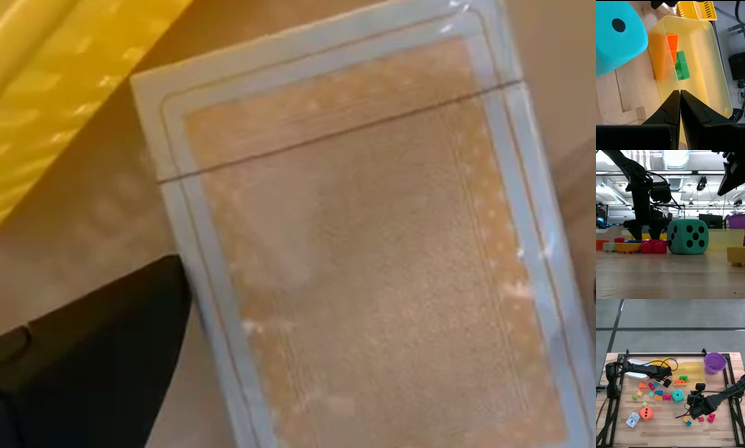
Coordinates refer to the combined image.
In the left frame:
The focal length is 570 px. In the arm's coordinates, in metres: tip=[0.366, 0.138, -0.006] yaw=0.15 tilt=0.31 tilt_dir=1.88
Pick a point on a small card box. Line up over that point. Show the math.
Small card box: pixel (365, 242)
Spot straight below the gripper: (396, 276)
Offset right in the picture: about -0.005 m
Offset up in the picture: about 0.008 m
Picture right, in the arm's axes = (cos(yaw), sin(yaw)) = (cos(0.15), sin(0.15)) = (0.989, 0.149)
Picture up, in the arm's axes = (-sin(yaw), cos(yaw)) = (-0.149, 0.989)
Move = offset right * picture right + offset up * picture up = -0.005 * (0.989, 0.149) + 0.008 * (-0.149, 0.989) = (-0.006, 0.007) m
New position = tip + move = (0.366, 0.138) + (-0.006, 0.007) = (0.360, 0.145) m
Distance to move = sqrt((-0.006)^2 + 0.007^2) = 0.009 m
Lined up already (within 0.02 m)? 0.009 < 0.02, so yes
